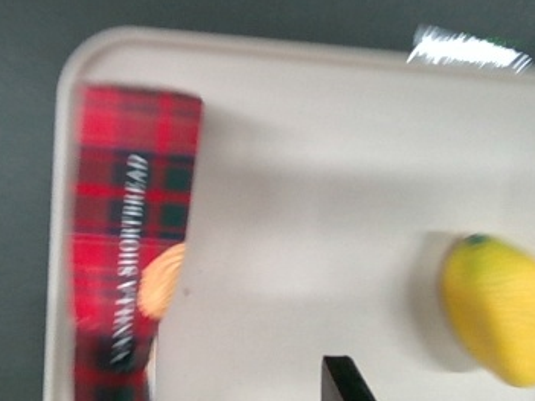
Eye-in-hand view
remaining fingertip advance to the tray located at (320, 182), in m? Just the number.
0.150

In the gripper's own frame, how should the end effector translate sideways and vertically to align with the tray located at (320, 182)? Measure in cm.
8.2 to the right / 2.3 up

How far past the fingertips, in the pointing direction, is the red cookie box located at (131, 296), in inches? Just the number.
1.3

